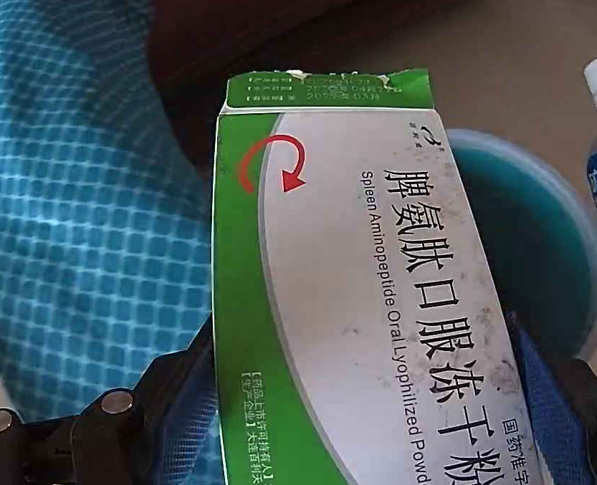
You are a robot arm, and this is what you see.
The distance between the camera and the blue checked cloth at x=44, y=198 comes out to 9 in.
From the camera, the surface at x=22, y=253 is more distant than the surface at x=473, y=329 by 5 in.
Looking at the surface at x=233, y=156 and the surface at x=72, y=221, the camera sits closer to the surface at x=233, y=156.
The distance between the camera and the surface at x=97, y=198 comes out to 9 in.
From the viewpoint of this photo, the surface at x=72, y=190 is 9 in away.
The distance separating the surface at x=473, y=329 and the blue checked cloth at x=44, y=198 is roughly 9 in.
